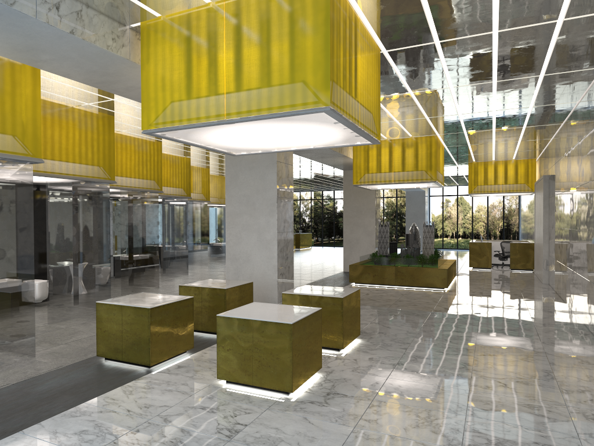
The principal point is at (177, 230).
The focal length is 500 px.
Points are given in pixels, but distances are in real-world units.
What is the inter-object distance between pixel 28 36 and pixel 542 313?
606 inches

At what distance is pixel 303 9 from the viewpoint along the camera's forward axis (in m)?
6.63

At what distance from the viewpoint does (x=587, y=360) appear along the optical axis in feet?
31.0

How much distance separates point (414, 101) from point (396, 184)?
24.7 ft

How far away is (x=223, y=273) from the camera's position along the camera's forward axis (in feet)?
84.7

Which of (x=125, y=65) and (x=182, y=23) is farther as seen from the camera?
(x=125, y=65)

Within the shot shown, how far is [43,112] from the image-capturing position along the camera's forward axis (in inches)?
500

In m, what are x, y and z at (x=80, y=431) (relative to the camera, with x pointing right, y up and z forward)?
(-1.23, -2.57, 6.33)

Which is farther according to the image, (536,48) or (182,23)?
(536,48)

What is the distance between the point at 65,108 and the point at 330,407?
10000mm

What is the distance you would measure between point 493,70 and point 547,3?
3.72m

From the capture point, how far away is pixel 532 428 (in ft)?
20.8

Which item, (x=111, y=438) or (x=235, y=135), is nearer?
(x=111, y=438)

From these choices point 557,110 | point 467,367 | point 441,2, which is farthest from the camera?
point 557,110

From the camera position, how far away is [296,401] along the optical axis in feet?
24.1

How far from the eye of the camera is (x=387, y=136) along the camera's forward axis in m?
19.0

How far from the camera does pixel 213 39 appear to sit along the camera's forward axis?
7.37m

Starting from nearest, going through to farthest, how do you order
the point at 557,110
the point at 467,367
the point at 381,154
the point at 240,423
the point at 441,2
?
the point at 240,423, the point at 441,2, the point at 467,367, the point at 557,110, the point at 381,154

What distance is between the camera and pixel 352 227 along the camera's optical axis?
85.6ft

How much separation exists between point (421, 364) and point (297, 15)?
661 cm

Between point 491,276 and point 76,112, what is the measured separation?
21292 mm

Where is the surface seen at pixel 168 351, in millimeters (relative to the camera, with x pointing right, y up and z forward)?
(-163, -2268, 9329)

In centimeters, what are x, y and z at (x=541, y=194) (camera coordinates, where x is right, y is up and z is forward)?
(1603, 159, 2175)
